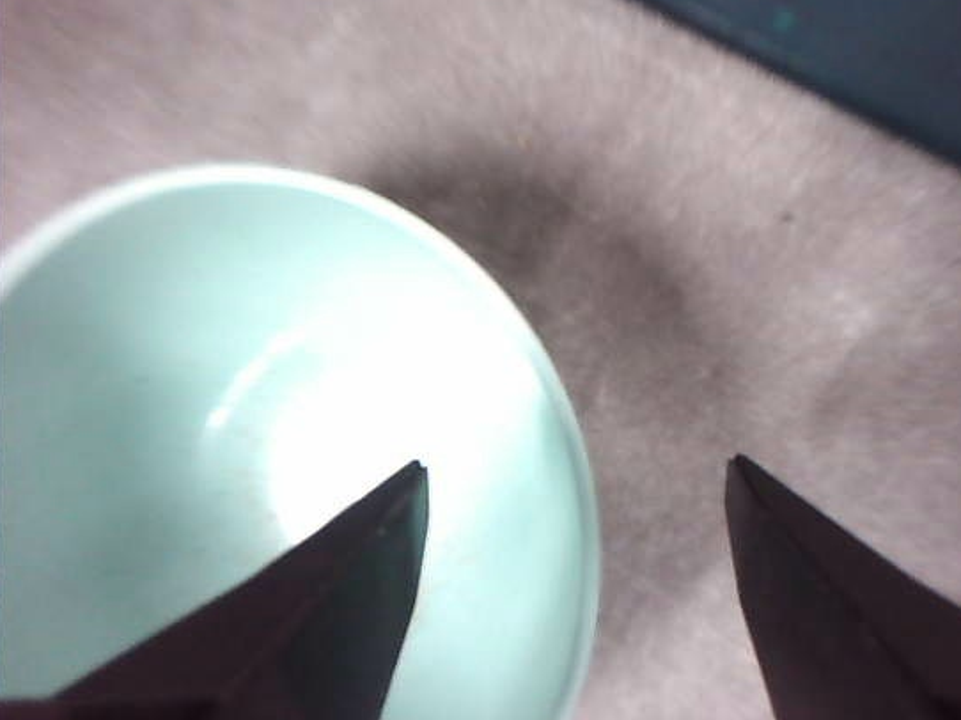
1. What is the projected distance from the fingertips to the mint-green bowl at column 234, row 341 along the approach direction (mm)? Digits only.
49
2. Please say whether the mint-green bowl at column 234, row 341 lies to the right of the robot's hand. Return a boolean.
false
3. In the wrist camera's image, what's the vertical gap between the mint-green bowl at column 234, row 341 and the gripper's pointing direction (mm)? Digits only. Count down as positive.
-2
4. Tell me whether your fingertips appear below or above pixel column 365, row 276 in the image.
below
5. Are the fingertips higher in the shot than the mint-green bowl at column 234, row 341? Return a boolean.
false
